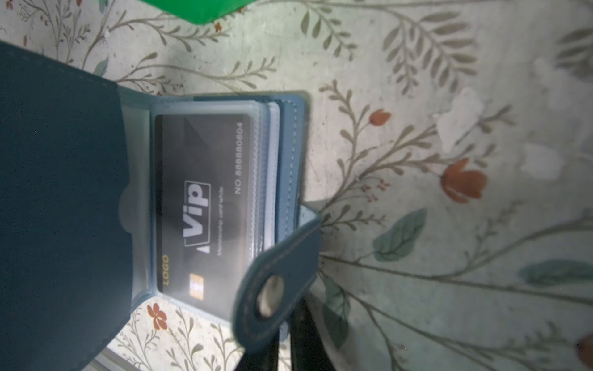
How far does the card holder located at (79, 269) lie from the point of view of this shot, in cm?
7.9 cm
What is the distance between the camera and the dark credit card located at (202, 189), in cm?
9.4 cm
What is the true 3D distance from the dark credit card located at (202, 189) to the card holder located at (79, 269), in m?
0.052 m
